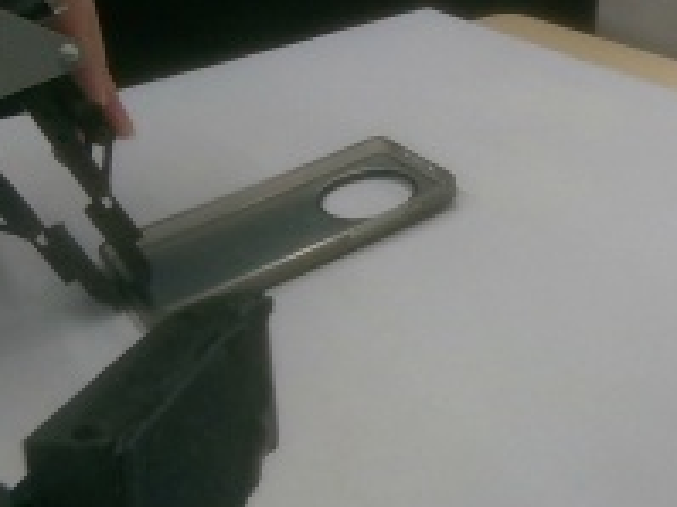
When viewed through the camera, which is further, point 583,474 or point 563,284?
point 563,284

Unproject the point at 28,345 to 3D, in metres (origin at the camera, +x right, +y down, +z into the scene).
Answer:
(-0.123, 0.038, 0.331)

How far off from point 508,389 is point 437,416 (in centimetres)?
2.9

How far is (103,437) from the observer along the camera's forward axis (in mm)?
67

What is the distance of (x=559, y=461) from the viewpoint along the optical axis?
23.2cm

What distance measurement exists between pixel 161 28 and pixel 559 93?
0.824 meters

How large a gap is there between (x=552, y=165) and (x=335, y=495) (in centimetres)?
24.2

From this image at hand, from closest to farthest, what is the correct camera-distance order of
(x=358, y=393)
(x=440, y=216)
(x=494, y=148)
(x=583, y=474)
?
(x=583, y=474) < (x=358, y=393) < (x=440, y=216) < (x=494, y=148)

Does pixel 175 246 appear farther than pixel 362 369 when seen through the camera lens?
Yes

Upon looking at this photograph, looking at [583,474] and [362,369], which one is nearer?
[583,474]

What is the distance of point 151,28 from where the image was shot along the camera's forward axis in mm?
1167

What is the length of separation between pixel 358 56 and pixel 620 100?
0.208m

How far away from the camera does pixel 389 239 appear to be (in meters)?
0.362

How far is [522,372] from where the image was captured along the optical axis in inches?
10.63

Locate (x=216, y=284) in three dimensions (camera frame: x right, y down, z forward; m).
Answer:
(-0.053, 0.014, 0.349)

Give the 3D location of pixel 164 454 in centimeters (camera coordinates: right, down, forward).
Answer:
(-1.6, 1.9, 7.2)

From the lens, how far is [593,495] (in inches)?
8.60

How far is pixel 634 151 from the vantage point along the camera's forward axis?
15.97 inches

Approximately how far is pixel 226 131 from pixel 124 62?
29.48 inches

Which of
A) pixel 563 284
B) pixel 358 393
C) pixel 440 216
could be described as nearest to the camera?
pixel 358 393

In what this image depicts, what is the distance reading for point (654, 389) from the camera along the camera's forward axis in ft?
0.824

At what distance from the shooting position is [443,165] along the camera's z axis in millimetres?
419

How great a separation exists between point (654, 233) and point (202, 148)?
274mm
